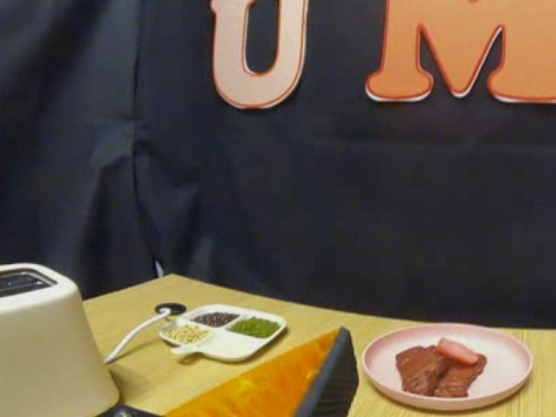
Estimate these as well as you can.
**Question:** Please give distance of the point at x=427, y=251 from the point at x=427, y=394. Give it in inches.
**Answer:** 15.8 in.

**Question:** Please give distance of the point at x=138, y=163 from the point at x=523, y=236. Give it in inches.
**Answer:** 39.9 in.

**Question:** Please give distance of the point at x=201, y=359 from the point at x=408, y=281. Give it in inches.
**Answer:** 16.9 in.

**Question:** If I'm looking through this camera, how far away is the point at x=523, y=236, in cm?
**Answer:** 65.5 cm.

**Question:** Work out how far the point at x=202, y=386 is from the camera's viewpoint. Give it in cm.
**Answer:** 50.7 cm.

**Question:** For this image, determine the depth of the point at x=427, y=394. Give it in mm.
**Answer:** 417 mm.

